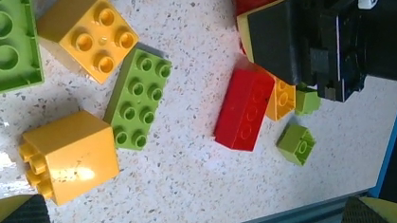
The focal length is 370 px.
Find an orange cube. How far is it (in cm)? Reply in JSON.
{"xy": [68, 155], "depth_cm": 18.7}
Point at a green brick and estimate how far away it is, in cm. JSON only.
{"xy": [138, 100], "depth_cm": 23.6}
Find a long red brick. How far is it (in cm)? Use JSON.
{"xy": [246, 108], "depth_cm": 29.8}
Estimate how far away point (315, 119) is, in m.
0.435
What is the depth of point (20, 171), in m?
0.204
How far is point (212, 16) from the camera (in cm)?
27.9
